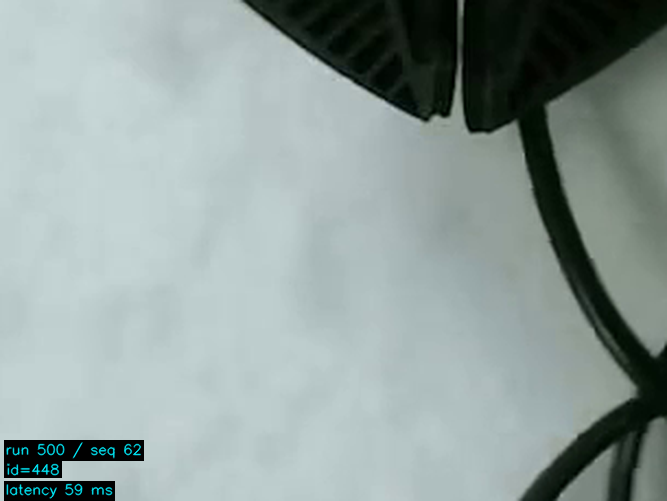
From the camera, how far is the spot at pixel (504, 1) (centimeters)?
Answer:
Approximately 11.4 cm.
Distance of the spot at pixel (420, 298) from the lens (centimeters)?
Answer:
Roughly 13.9 cm.
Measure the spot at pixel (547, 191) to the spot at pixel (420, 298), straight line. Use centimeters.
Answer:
Just about 2.3 cm.
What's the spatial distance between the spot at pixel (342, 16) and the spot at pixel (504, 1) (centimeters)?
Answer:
Best guess: 2.0 cm.
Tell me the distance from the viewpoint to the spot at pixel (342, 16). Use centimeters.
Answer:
10.7 cm, roughly.
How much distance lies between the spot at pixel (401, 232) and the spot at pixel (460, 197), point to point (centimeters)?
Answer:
I'd say 1.0 cm.
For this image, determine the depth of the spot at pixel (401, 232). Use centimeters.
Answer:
Approximately 13.9 cm.
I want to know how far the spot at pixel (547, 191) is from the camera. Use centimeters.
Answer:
Close to 13.1 cm.
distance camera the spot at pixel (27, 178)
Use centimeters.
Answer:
Estimated at 14.3 cm.
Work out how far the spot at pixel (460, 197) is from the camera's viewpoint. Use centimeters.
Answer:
It's roughly 13.7 cm from the lens.
